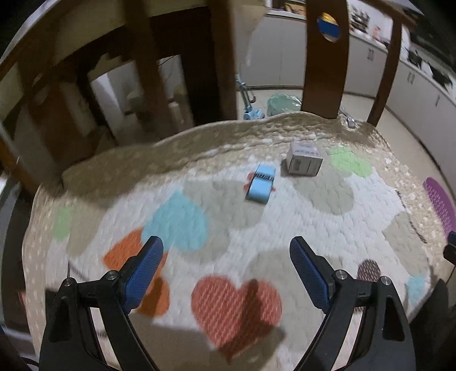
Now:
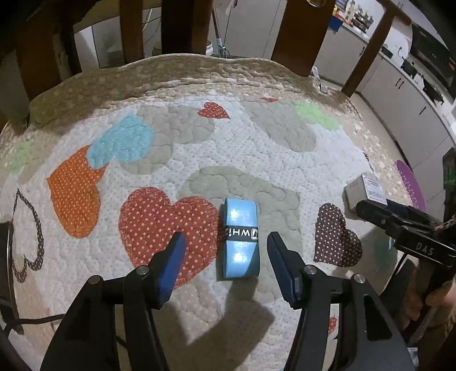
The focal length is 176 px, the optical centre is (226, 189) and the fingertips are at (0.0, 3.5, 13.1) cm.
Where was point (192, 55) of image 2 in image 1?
[226, 123]
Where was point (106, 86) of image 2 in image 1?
[143, 160]
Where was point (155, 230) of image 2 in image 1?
[225, 310]
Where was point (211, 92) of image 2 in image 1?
[251, 159]
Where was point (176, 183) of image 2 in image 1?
[239, 269]
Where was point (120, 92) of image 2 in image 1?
[159, 166]
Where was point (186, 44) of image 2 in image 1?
[216, 103]
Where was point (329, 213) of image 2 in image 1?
[367, 269]
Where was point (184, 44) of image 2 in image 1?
[213, 101]
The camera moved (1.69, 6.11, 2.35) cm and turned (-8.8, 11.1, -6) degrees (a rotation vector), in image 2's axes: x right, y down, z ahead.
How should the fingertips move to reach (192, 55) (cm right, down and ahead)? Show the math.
Match in image 1: (226, 123)
Lens distortion: too large to triangulate
Depth by eye ~ 19.7 cm
Right of the camera ~ -5.0 cm
Down from the camera ~ -19.6 cm
From the fingertips = (right, down, depth) - fingertips = (-5.0, -19.6, 19.7) - (0.0, 3.5, 13.1) = (-5.0, -23.1, 6.6) cm
If I closed now, would that point be between the fingertips? no
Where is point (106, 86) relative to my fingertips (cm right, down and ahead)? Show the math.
Match in image 1: (143, 160)
Lens distortion: too large to triangulate
Depth by eye ~ 18.1 cm
Right of the camera ~ -18.0 cm
Down from the camera ~ -15.4 cm
From the fingertips = (right, down, depth) - fingertips = (-18.0, -15.4, 18.1) - (0.0, 3.5, 13.1) = (-18.0, -18.9, 5.0) cm
If I closed now, would that point be between the fingertips? no
